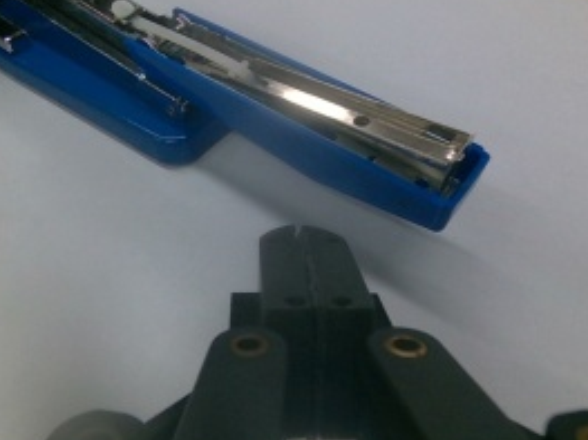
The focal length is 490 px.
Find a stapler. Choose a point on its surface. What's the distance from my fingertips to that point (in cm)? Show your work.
Where the fingertips would meet: at (294, 264), depth ≈ 11.2 cm
Stapler: at (159, 74), depth ≈ 15.7 cm
Forward = object depth − fingertip depth = 15.7 − 11.2 = 4.5 cm
Right of the fingertips ≈ -4.0 cm
Down from the fingertips ≈ -5.9 cm
Distance = √(forward² + right² + down²) = √(4.5² + (-4.0)² + (-5.9)²) = 8.4 cm
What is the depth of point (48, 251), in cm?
14.7
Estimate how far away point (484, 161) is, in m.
0.12
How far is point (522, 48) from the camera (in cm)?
20.6
